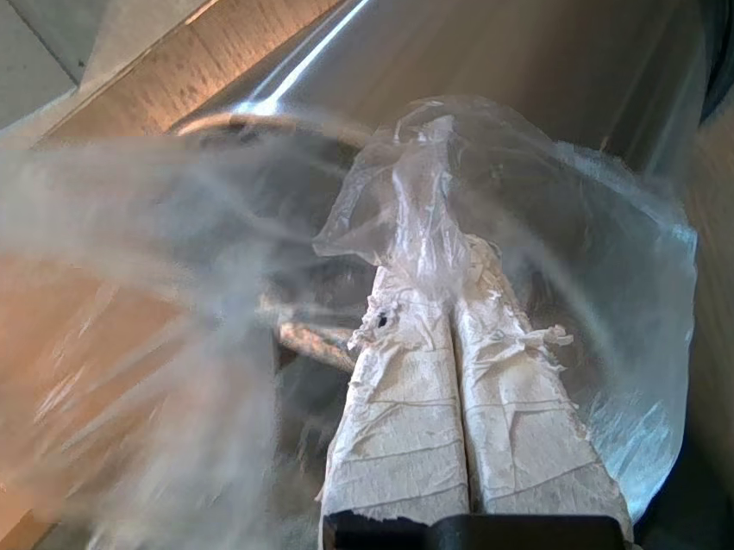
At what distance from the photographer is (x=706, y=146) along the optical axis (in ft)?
1.26

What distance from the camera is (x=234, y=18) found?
0.51 m

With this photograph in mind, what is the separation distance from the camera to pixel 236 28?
1.705ft

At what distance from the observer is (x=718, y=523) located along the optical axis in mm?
584

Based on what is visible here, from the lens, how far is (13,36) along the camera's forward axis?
2.243 ft
